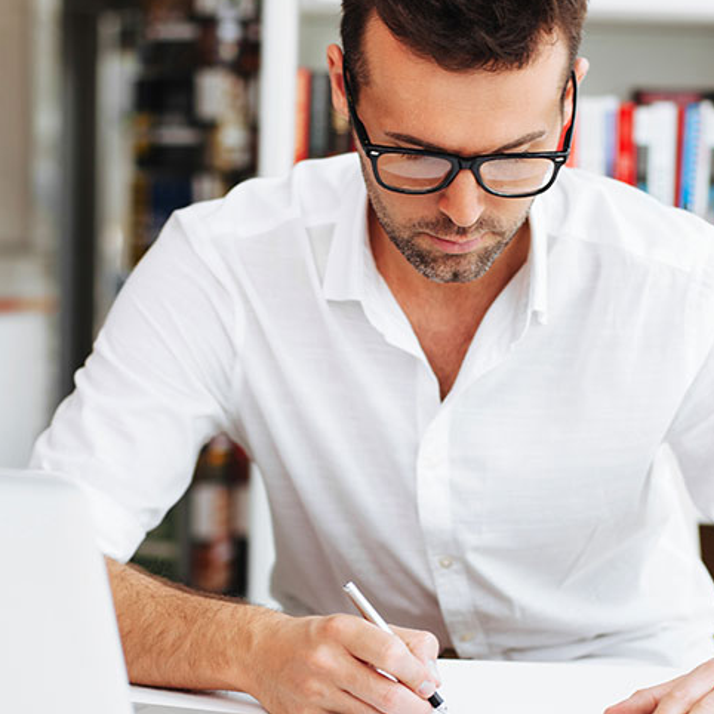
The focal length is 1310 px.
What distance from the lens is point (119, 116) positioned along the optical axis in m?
4.57

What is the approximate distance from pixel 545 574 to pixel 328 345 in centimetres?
38

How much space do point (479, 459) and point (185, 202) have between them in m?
2.01

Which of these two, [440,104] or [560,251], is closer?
[440,104]

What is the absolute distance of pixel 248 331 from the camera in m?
1.56

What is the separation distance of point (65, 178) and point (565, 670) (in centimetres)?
363

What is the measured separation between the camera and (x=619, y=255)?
152 centimetres

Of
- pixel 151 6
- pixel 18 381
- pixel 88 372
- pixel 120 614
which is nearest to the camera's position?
pixel 120 614

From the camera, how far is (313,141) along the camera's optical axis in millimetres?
2476

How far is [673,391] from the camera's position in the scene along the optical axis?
1494mm

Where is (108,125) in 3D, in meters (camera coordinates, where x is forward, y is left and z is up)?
(4.58, 0.86, 0.80)

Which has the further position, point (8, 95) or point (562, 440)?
point (8, 95)

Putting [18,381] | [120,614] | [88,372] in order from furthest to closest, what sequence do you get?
[18,381], [88,372], [120,614]

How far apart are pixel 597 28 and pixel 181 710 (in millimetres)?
1928

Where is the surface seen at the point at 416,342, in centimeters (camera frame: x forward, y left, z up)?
(150, -7, 2)

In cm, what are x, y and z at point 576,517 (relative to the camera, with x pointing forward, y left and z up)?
(153, -26, -19)

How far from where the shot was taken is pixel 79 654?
755mm

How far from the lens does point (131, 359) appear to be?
1.49 m

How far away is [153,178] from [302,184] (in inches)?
71.2

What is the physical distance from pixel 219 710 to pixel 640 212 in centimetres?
82

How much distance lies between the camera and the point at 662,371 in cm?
149

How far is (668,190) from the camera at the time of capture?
2427mm

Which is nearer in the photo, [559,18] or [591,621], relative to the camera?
[559,18]
